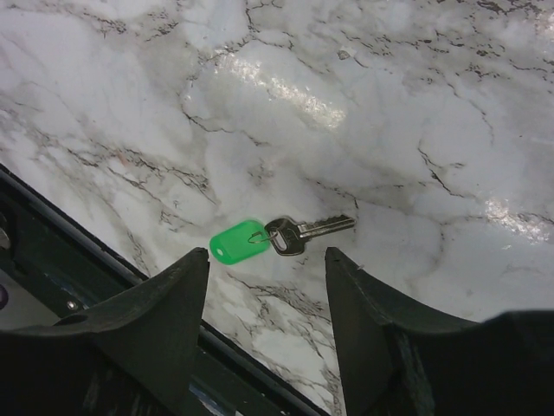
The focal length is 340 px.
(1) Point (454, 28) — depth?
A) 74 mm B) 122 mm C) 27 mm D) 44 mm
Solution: B)
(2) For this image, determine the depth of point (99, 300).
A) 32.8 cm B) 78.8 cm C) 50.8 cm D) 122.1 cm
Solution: A)
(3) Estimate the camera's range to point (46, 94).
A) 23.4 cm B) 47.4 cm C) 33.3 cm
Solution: A)
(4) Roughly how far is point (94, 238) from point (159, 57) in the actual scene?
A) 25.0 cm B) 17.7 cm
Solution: B)
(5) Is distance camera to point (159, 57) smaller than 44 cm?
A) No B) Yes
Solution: B)
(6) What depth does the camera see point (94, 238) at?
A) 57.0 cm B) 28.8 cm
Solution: B)
